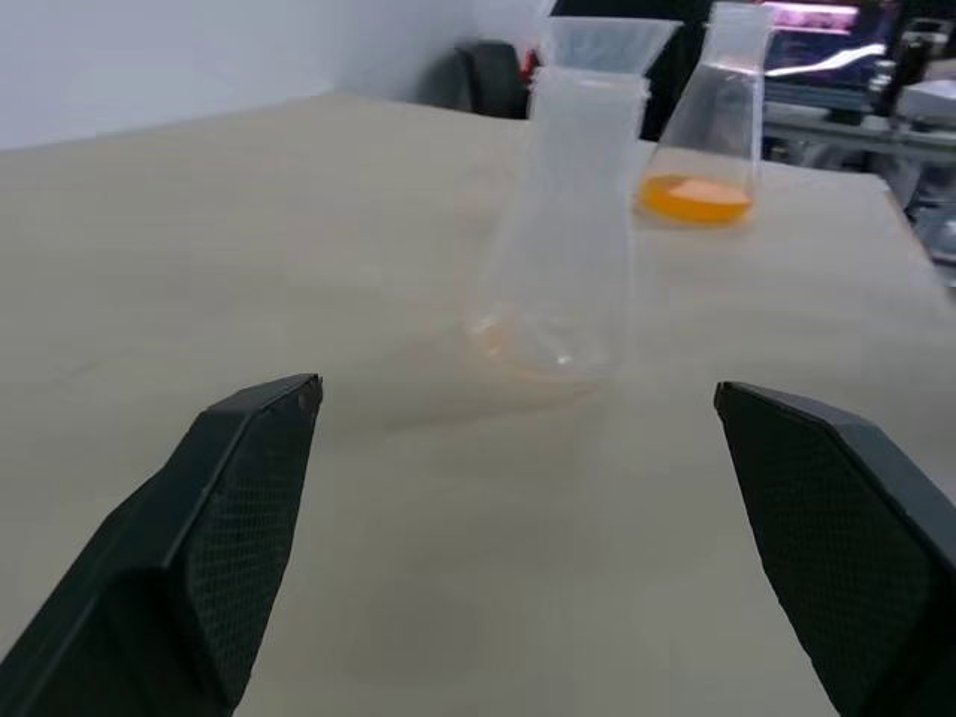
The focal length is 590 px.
Query: Determine the physical width of the orange liquid at column 684, row 197. Give it in m. Round it.
Result: 0.03 m, roughly.
Query: Actual length of the orange liquid at column 684, row 197, please. Give it in m. Round it.
Result: 0.08 m end to end.
Query: Please tell me whether the orange liquid at column 684, row 197 or the funnel at column 592, row 38 is farther from the camera.
Result: The orange liquid is more distant.
